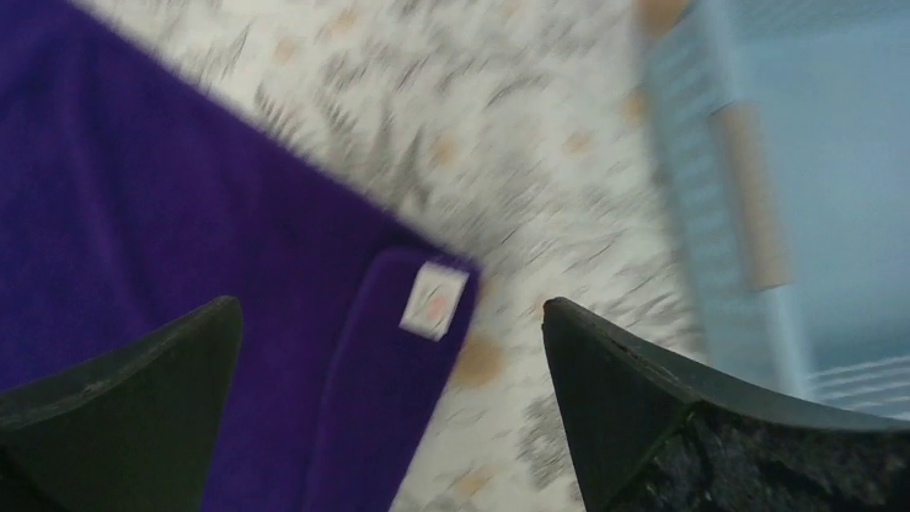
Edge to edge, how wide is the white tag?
0.025 metres
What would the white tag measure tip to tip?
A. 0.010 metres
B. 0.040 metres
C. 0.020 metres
B
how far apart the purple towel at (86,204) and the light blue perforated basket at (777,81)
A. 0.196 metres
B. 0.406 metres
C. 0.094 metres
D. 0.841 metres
B
